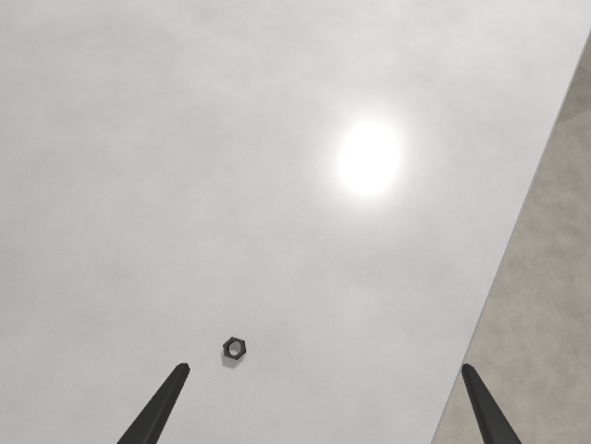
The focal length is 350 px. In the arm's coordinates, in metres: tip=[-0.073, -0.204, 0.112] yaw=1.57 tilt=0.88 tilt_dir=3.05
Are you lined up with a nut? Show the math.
Nut: pixel (228, 344)
Going straight down, the gripper lands at: (319, 366)
Error right in the picture ~ -0.045 m
Error up in the picture ~ 0.010 m
Picture right, in the arm's axes = (cos(yaw), sin(yaw)) = (cos(1.57), sin(1.57)) = (0.001, 1.000)
Picture up, in the arm's axes = (-sin(yaw), cos(yaw)) = (-1.000, 0.001)
Move = error right * picture right + error up * picture up = -0.045 * (0.001, 1.000) + 0.010 * (-1.000, 0.001) = (-0.010, -0.045) m
Target = tip + move = (-0.073, -0.204) + (-0.010, -0.045) = (-0.083, -0.249) m
Length of the move = sqrt((-0.010)**2 + (-0.045)**2) = 0.046 m
Lined up (within 0.02 m)? 0.046 >= 0.02, so no
